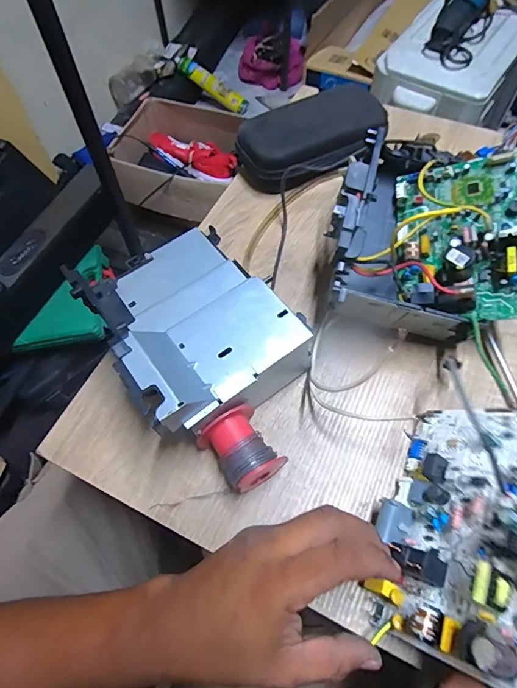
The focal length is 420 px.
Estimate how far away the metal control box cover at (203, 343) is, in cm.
38.1
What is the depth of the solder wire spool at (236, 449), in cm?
34.3
